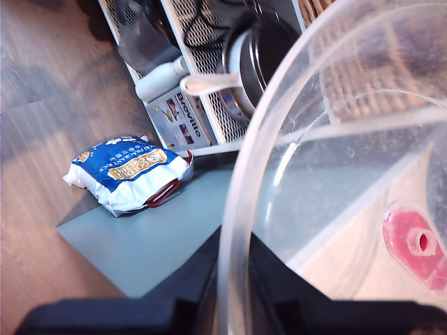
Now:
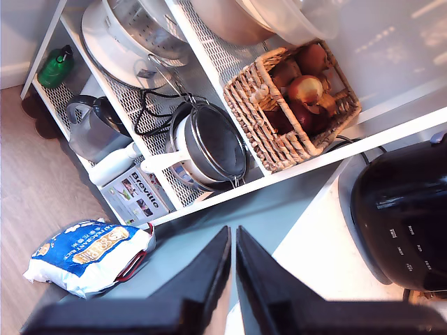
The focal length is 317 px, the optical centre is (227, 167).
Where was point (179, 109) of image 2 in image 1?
[239, 21]
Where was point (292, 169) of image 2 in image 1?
[373, 121]
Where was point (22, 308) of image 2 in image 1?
[59, 208]
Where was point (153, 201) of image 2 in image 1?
[195, 129]
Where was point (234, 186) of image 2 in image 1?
[289, 130]
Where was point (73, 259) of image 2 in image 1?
[108, 173]
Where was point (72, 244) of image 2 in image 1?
[109, 157]
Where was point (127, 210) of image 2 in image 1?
[169, 133]
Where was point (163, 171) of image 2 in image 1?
[210, 96]
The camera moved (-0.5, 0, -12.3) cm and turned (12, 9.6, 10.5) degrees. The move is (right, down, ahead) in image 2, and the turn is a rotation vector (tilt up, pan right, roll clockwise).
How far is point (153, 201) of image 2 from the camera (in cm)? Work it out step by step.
Same point in image 1: (195, 129)
Lens distortion: small
Without the rotation = (195, 129) rotated by (-12, -9.6, -10.5) degrees = (140, 207)
Parallax in x = 140 - 153 = -13 px
Pixels from centre = 140 - 227 = -87 px
Depth = (focal length * move right - pixels from centre * move ahead) / parallax = (317 * (-0.5) - (-87) * (-12.3)) / (-13) = (-158.5 - 1070.1) / (-13) = -1228.6 / (-13) = 94.5 cm
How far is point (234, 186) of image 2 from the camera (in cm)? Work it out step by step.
Same point in image 1: (289, 130)
Lens distortion: small
Without the rotation = (289, 130) rotated by (-12, -9.6, -10.5) degrees = (233, 191)
Parallax in y = 191 - 186 = 5 px, too small to triangulate
Depth: about 79.1 cm
